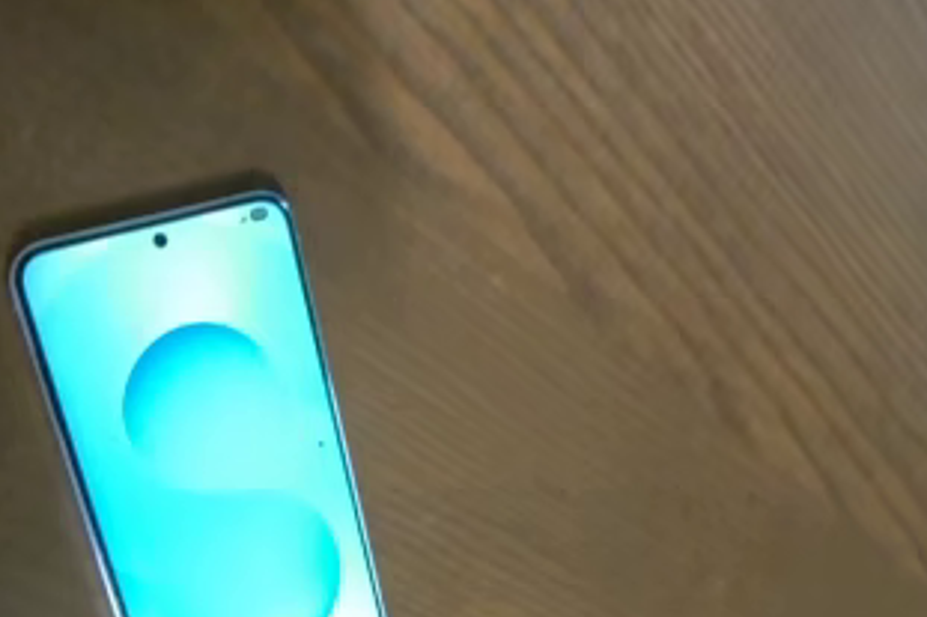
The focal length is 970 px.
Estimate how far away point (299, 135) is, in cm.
24.8
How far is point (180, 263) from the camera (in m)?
0.227
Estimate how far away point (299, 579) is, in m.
0.256
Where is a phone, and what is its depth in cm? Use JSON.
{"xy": [165, 305], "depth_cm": 22.6}
